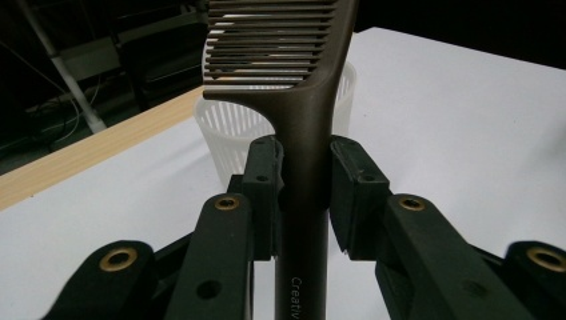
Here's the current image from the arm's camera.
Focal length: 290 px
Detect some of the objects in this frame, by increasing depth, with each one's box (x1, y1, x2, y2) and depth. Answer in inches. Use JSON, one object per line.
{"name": "white plastic basket", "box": [194, 61, 356, 187], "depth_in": 10.4}
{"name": "black chair", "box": [100, 0, 208, 111], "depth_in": 45.7}

